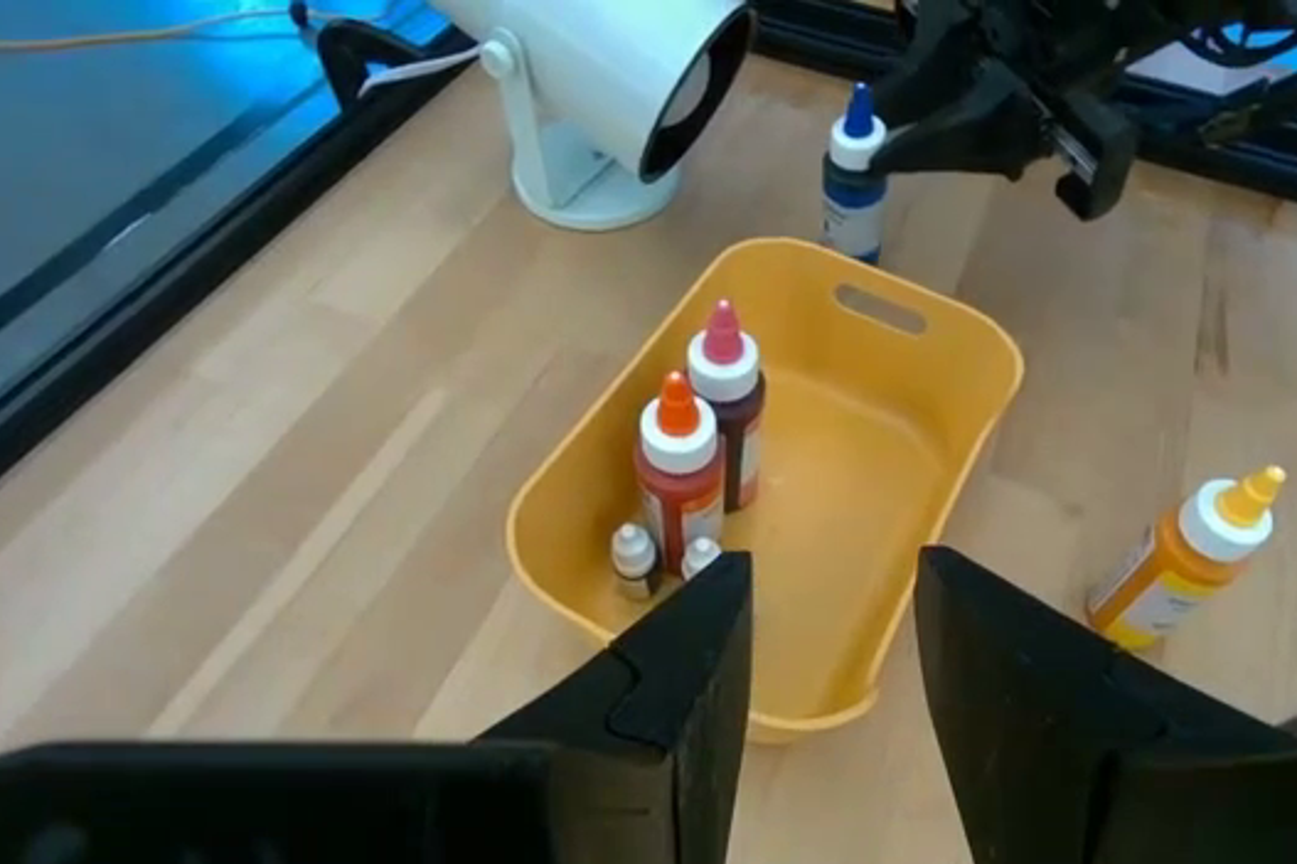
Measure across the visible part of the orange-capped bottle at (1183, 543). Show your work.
True span ≈ 3.2 cm
Opposite edges: (1162, 518), (1221, 587)
Span in the image = sqrt((1221 - 1162)^2 + (587 - 518)^2) = 91 px
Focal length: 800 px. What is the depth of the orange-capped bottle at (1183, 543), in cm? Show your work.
Depth = focal length * true span / span in the image = 800 * 3.2 / 91 = 28.1 cm
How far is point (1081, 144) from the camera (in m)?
0.376
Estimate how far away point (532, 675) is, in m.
0.328
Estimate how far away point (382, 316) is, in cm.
43.5
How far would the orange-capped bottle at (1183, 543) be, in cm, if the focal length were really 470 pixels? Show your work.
Depth = focal length * true span / span in the image = 470 * 3.2 / 91 = 16.5 cm
